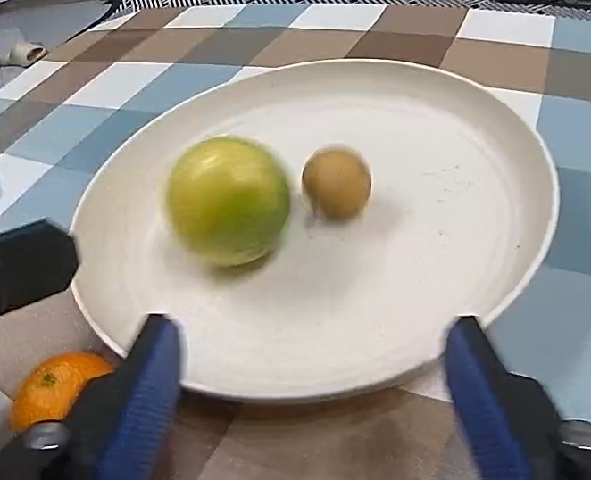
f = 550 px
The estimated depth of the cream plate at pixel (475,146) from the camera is 23.9 centimeters.
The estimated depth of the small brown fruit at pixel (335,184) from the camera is 21.5 centimeters.
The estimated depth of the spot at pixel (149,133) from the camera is 26.6 centimeters.
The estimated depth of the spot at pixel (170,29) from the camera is 45.0 centimeters.
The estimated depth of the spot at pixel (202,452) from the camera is 16.6 centimeters.
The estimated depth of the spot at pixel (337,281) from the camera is 20.5 centimeters.
